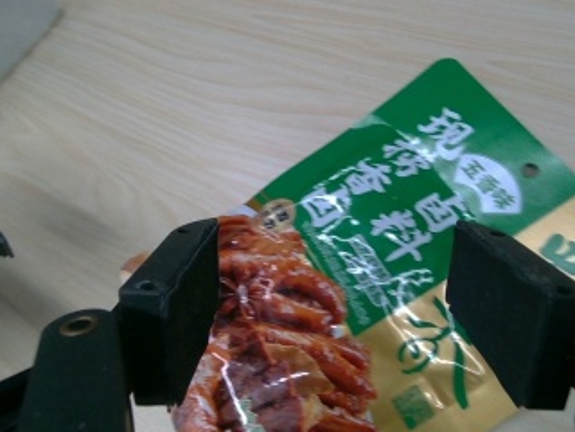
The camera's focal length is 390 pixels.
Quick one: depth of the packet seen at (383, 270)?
Roughly 18.7 centimeters
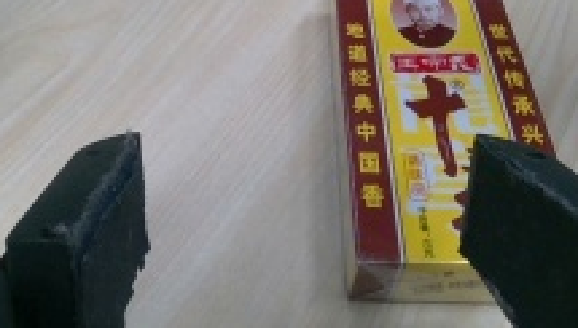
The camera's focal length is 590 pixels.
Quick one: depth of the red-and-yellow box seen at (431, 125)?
Roughly 17.1 centimeters
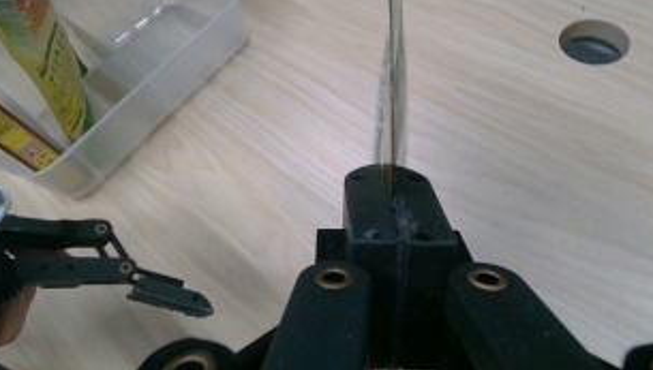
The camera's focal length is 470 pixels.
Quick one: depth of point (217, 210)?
Roughly 34.4 centimeters
